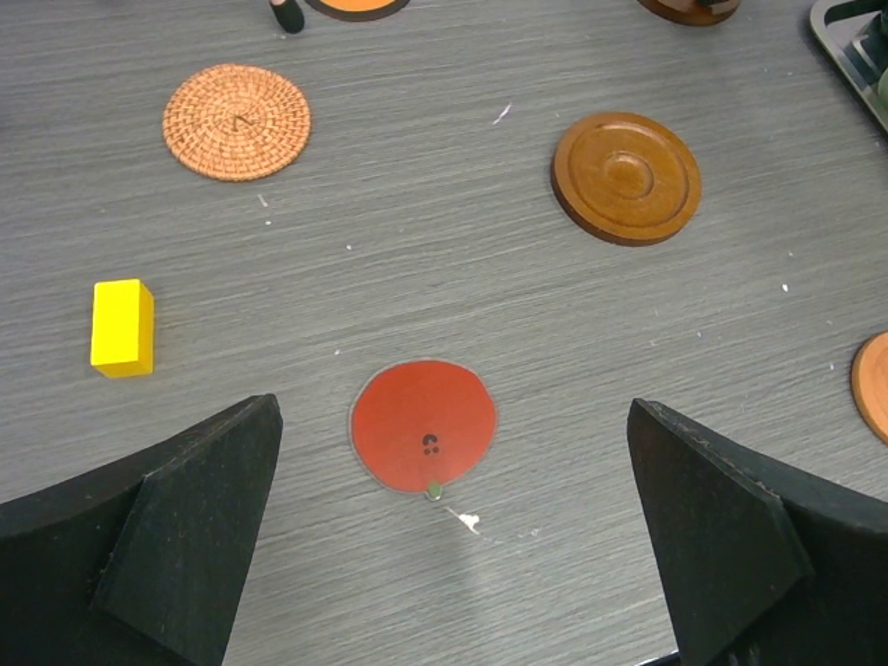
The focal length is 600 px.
Point to a small yellow block, then give the depth in m. Answer: (122, 328), 0.33 m
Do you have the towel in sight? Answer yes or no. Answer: No.
Locate a red coaster and estimate the distance from the camera (m). Answer: (422, 426), 0.36 m
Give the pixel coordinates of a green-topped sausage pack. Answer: The camera can't see the green-topped sausage pack from here.
